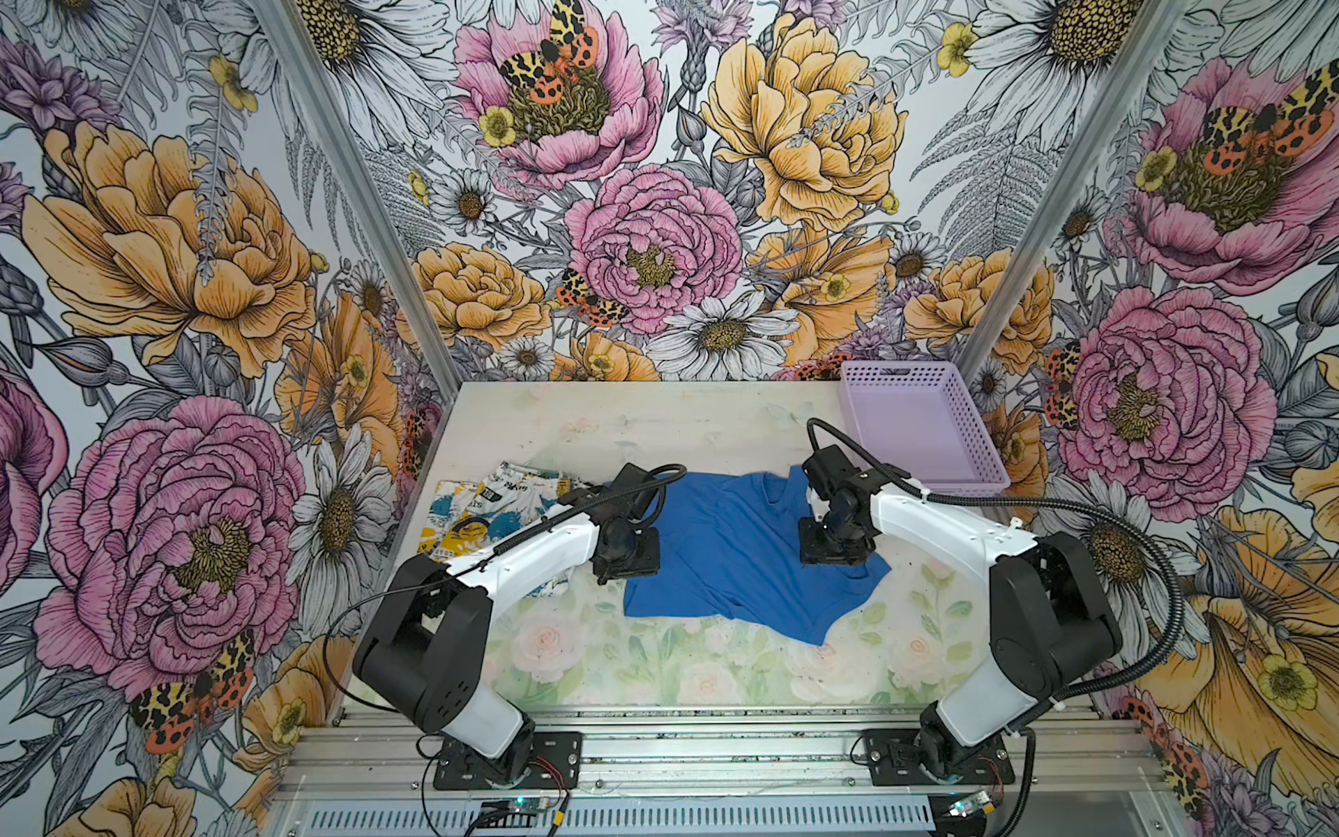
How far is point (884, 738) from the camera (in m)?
0.769
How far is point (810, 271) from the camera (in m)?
1.055
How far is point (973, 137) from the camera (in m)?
0.866
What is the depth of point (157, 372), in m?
0.569
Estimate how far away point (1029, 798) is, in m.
0.700
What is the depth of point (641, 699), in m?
0.810
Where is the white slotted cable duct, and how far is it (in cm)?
(307, 817), 71.9 cm
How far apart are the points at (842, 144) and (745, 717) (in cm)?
93.6
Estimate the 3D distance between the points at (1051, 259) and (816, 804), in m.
0.996
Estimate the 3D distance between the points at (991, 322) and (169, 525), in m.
1.372
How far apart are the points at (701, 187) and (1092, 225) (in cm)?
65.1
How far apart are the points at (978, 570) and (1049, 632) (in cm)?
7.5
